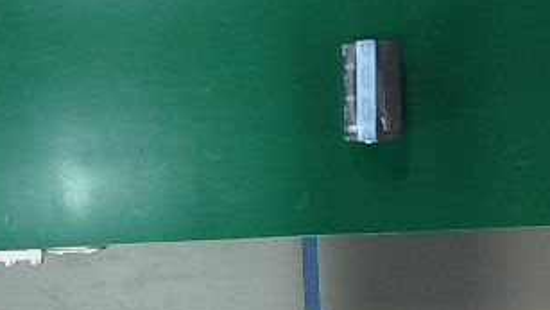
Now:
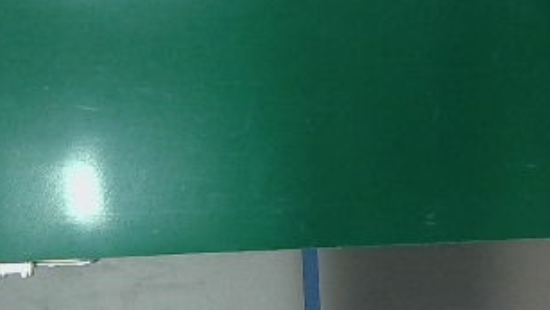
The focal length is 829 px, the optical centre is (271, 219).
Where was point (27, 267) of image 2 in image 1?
[37, 255]
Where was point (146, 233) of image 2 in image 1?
[151, 221]
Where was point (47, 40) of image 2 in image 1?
[57, 35]
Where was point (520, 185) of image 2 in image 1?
[513, 175]
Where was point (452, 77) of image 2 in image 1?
[447, 71]
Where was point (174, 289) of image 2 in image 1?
[178, 278]
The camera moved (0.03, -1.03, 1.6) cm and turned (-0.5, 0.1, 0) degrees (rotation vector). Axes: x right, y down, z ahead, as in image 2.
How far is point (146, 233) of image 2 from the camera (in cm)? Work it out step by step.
In image 1: (151, 221)
Lens distortion: small
Corrected for the turn = (151, 221) rotated by (0.5, -0.1, 0) degrees = (150, 214)
Disparity in y = 214 - 233 = -19 px
Pixels from centre = 214 - 219 = -5 px
Depth = (focal length · move down - pixels from centre · move ahead) / disparity = (829 · (-1.03) - (-5) · 1.6) / (-19) = (-853.87 - (-8)) / (-19) = -845.87 / (-19) = 44.5 cm
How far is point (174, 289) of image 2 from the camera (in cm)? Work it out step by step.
In image 1: (178, 278)
Lens distortion: small
Corrected for the turn = (178, 278) rotated by (0.5, -0.1, 0) degrees = (177, 271)
Disparity in y = 271 - 289 = -18 px
Pixels from centre = 271 - 219 = 52 px
Depth = (focal length · move down - pixels from centre · move ahead) / disparity = (829 · (-1.03) - 52 · 1.6) / (-18) = (-853.87 - 83.2) / (-18) = -937.07 / (-18) = 52.1 cm
